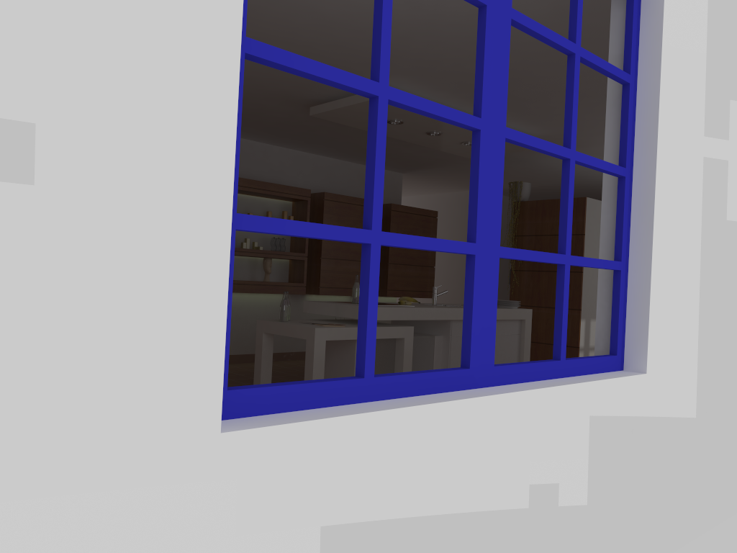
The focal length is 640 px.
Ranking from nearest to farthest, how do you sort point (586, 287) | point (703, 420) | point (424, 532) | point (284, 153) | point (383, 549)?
point (383, 549) < point (424, 532) < point (703, 420) < point (586, 287) < point (284, 153)

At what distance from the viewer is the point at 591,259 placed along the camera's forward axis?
7.04ft

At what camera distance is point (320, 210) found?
24.5 ft

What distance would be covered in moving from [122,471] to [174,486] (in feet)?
0.32

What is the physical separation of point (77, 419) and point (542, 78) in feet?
14.1

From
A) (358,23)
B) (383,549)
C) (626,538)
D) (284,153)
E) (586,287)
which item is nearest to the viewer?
(383,549)

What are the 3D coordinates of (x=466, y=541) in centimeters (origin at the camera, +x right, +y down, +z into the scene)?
(24, 66, 159)

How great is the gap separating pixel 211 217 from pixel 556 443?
127cm

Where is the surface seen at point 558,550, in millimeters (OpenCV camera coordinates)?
(565, 813, 1894)

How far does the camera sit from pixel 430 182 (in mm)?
9464

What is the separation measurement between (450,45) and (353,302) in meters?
2.13

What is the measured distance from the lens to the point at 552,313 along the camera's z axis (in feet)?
23.0

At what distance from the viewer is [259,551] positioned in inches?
46.2

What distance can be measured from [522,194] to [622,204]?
16.9ft

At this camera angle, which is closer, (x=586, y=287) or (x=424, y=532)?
(x=424, y=532)

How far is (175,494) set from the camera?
106 cm

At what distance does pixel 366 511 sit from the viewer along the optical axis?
136cm

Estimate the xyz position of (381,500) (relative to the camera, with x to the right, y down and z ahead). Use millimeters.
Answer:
(29, 485, 1385)

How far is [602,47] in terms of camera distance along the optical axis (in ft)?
12.9

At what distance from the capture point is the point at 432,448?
1493mm

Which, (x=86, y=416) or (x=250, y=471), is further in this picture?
(x=250, y=471)

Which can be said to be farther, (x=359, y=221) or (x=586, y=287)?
(x=359, y=221)

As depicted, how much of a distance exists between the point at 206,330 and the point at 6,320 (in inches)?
12.0
